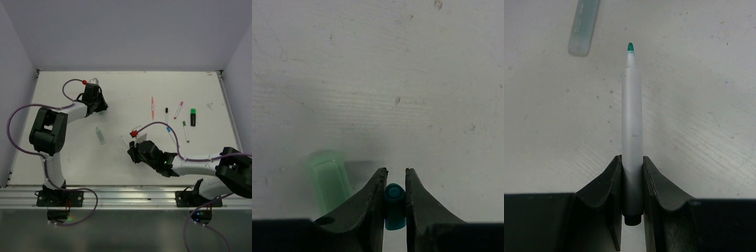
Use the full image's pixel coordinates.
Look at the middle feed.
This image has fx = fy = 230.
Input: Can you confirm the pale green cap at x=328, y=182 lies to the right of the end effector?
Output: Nope.
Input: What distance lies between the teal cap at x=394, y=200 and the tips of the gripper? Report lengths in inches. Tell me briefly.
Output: Around 1.0 inches to the teal cap at x=394, y=200.
